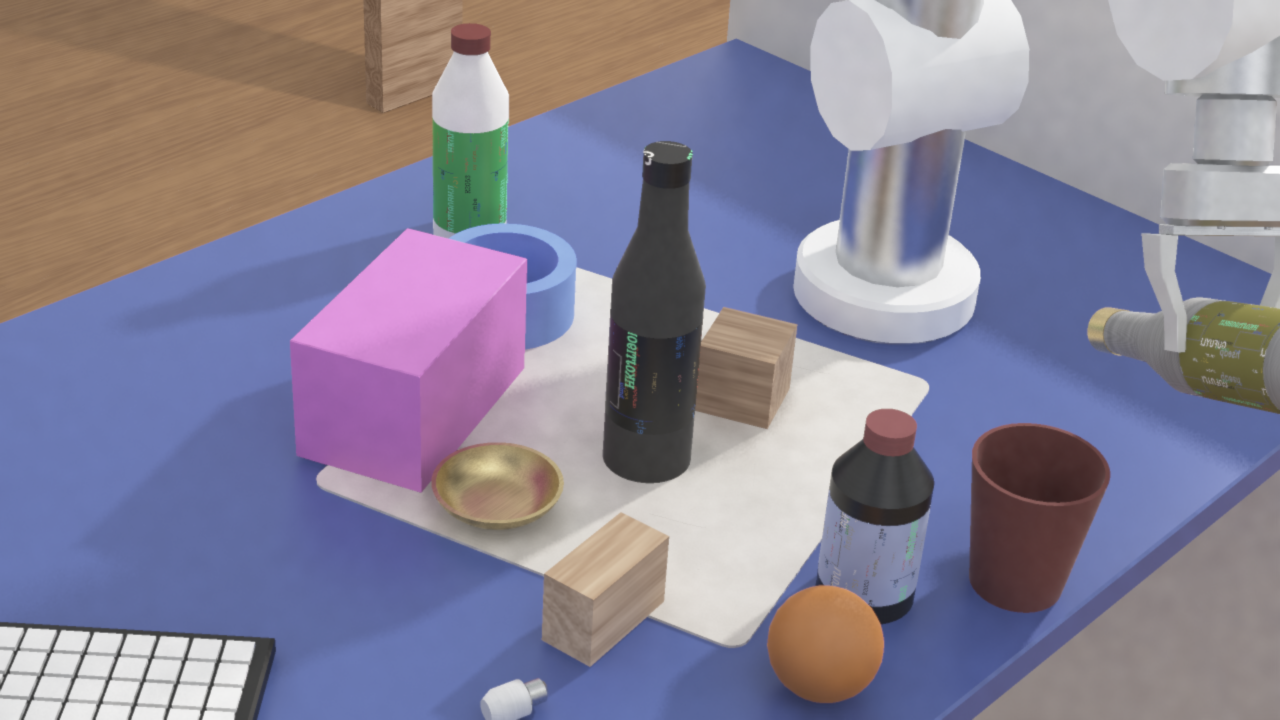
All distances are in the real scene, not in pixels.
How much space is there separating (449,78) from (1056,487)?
557mm

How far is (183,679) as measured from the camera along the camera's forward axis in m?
1.052

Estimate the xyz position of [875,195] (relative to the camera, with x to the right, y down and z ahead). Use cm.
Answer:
(17.3, -12.1, 137.9)

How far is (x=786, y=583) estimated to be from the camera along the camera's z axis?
1.173 metres

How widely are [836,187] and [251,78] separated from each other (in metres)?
2.101

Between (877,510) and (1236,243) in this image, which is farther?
(1236,243)

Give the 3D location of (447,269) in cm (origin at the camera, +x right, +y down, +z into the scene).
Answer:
(-13.1, -6.2, 128.4)

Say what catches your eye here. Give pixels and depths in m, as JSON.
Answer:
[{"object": "bowl", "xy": [497, 485], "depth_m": 1.233}, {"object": "ball", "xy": [825, 644], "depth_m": 1.049}]

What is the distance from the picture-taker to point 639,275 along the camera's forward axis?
46.14 inches

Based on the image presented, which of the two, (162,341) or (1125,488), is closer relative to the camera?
(1125,488)

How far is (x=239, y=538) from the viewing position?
3.881 ft

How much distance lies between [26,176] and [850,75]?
2.145 meters

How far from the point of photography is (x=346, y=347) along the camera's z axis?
1.198 m

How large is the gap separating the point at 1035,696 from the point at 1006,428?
814 mm

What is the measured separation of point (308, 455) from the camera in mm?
1248

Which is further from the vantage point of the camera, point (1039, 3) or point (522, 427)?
point (1039, 3)

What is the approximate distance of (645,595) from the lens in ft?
3.696

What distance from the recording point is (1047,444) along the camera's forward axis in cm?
117.2
